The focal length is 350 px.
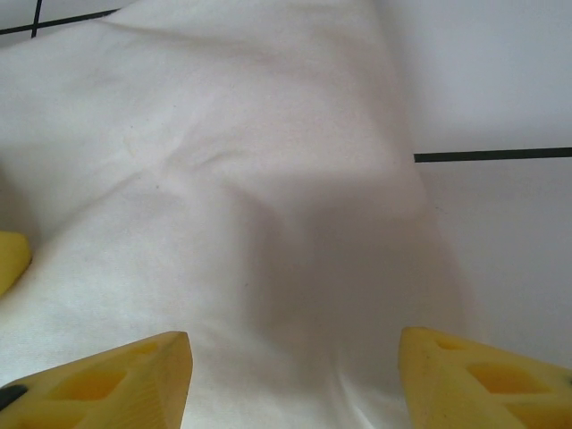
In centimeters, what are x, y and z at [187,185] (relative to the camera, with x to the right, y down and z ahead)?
(-4.1, -1.4, 14.9)

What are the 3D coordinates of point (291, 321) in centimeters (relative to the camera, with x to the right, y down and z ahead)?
(0.2, 3.6, 12.4)

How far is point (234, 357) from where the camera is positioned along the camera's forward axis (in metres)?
0.12

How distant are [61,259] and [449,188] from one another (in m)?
0.17

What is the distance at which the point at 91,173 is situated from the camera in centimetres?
16.8

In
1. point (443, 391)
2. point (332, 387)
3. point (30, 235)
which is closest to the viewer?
point (443, 391)

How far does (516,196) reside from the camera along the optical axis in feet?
0.45

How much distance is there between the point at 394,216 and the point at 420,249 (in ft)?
0.05

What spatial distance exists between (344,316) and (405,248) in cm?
3.5

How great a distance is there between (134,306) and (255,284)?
50 mm

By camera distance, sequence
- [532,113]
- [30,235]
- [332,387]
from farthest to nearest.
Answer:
[30,235]
[532,113]
[332,387]

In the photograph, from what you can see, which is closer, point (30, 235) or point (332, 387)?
point (332, 387)

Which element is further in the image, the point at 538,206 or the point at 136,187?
the point at 136,187

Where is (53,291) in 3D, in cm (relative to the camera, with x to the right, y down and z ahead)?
(-9.6, 3.0, 14.5)

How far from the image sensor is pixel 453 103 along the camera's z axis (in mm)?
150

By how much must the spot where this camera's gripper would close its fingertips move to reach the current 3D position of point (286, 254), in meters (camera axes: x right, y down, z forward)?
(-0.002, -0.021, 0.038)

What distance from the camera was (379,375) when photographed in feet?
0.40

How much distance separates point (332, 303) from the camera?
0.13 meters

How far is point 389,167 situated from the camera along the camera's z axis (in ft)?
0.45

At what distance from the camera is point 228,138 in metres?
0.15

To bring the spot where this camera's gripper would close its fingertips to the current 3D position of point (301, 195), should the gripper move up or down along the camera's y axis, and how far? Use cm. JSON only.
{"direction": "up", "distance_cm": 4.3}

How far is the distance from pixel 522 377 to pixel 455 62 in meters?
0.13

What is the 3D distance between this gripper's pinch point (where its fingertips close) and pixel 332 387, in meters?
0.04

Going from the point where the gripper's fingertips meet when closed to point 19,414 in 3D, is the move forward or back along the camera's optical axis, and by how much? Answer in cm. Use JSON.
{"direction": "back", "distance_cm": 3.6}

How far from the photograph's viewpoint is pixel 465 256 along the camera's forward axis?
13.8 cm

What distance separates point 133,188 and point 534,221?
0.17m
